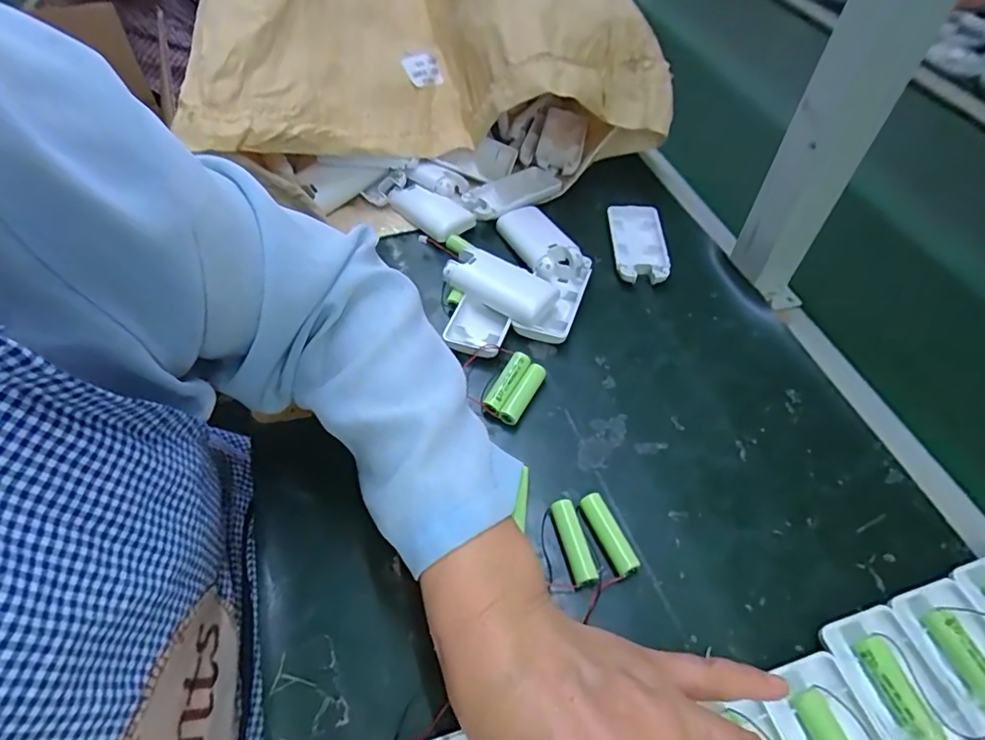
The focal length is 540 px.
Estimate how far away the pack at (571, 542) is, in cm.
32.2
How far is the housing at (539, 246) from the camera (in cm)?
47.7
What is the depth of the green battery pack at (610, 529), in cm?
32.4
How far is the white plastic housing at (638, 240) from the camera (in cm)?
48.2
